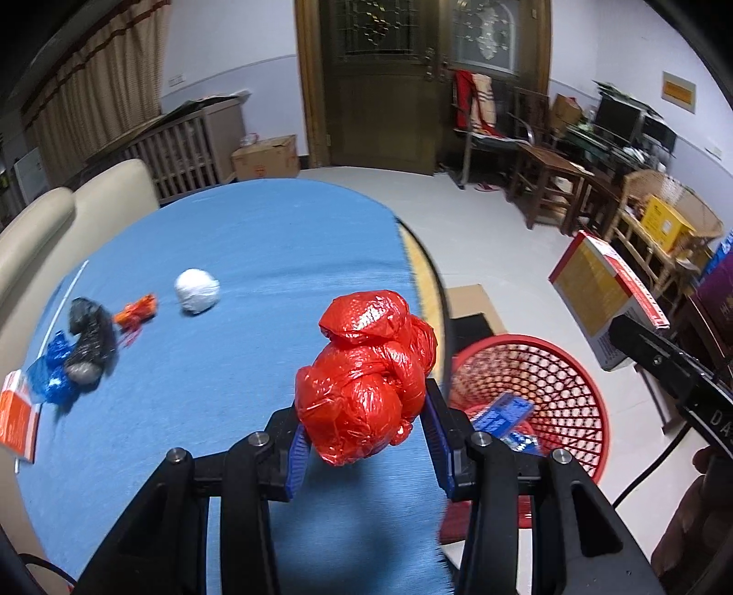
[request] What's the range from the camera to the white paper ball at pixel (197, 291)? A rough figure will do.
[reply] 0.31 metres
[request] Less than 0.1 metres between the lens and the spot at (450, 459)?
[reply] yes
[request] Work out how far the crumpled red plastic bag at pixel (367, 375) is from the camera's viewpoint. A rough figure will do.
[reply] 0.10 metres
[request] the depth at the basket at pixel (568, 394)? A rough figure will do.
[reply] 0.32 metres
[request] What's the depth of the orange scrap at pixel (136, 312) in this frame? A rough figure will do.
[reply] 0.31 metres
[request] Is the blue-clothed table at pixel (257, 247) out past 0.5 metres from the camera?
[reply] no
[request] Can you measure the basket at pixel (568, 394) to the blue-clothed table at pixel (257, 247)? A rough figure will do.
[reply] 0.53 metres
